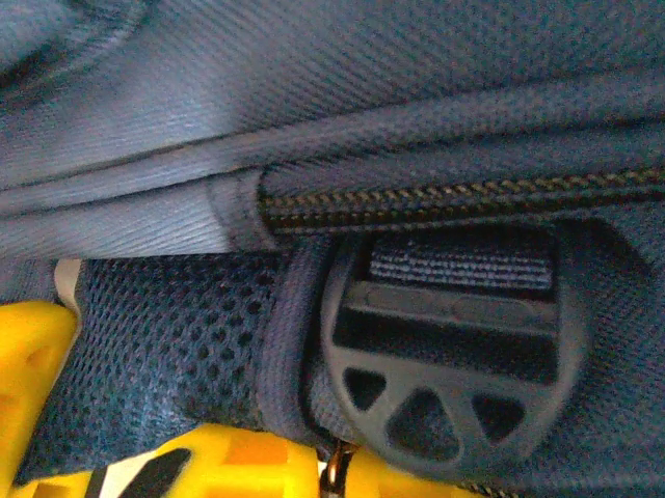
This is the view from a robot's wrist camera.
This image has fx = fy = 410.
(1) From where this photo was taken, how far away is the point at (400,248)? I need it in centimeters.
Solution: Roughly 6.5 centimeters from the viewpoint.
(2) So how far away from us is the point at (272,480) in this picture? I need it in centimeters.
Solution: Maybe 5.8 centimeters.
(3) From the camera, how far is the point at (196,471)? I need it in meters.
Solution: Its depth is about 0.059 meters.
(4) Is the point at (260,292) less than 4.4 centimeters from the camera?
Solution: No
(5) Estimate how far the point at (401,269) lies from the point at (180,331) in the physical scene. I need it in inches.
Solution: That's roughly 1.8 inches.
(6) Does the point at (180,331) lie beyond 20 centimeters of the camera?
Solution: No
